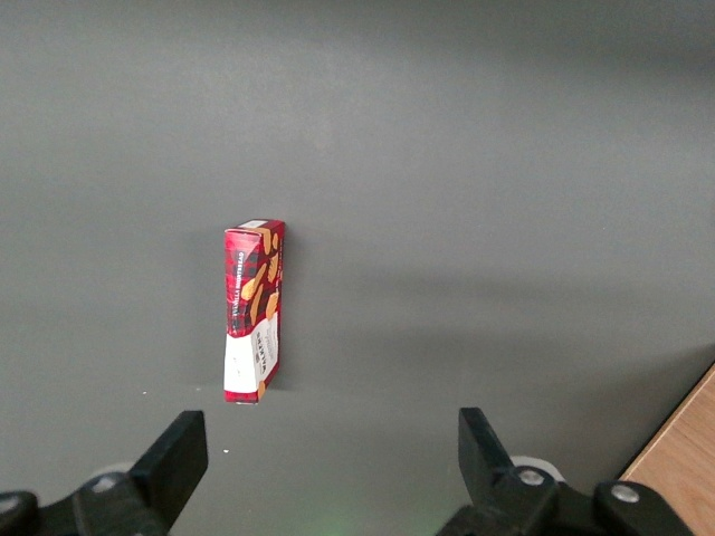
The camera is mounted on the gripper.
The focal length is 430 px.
Q: Which is more close to camera, the surface at column 58, row 506 or the surface at column 74, row 171?
A: surface at column 58, row 506
Q: dark red biscuit box visible? Reply YES or NO.
A: YES.
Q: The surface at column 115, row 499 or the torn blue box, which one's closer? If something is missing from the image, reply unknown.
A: unknown
